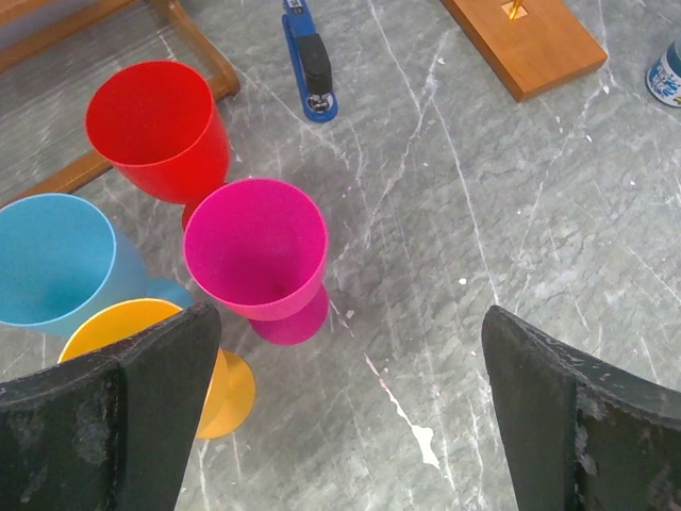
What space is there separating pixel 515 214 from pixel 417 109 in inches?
6.22

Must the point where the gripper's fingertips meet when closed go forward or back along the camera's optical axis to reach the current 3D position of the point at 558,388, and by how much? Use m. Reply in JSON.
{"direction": "back", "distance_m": 0.061}

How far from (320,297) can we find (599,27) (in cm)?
48.1

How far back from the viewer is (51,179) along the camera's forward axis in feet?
1.499

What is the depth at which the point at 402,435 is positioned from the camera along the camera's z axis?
390 mm

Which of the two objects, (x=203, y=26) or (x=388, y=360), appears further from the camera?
(x=203, y=26)

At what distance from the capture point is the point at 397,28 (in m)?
0.543

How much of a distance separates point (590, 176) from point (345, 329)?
0.307 m

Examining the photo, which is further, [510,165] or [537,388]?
[510,165]

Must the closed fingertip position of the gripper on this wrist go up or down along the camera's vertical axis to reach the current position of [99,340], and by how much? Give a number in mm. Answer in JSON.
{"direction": "down", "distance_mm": 28}

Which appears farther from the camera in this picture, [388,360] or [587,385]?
[388,360]

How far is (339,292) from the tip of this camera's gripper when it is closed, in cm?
28.5

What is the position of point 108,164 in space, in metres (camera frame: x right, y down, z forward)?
(-0.229, -0.090, 0.467)

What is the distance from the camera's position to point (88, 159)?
46.5 cm

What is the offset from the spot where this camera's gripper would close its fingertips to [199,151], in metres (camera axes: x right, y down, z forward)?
(-0.094, -0.086, 0.155)

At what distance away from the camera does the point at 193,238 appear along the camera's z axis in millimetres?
281

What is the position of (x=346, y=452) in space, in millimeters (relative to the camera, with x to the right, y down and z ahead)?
(5, 166, 386)

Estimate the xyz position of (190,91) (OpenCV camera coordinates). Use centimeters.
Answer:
(-10.7, -11.8, 33.6)

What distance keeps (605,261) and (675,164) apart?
5.96 inches

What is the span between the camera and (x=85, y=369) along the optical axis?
0.306 ft

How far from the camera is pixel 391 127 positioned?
49.6cm

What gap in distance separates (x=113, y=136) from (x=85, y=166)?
165 millimetres

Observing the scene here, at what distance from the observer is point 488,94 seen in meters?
0.510

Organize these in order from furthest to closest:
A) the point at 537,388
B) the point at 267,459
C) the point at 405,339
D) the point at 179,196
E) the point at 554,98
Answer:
the point at 554,98
the point at 405,339
the point at 267,459
the point at 179,196
the point at 537,388

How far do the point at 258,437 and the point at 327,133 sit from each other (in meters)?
0.306

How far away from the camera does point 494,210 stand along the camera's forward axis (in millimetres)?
461

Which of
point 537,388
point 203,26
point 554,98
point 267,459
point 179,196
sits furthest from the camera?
point 203,26
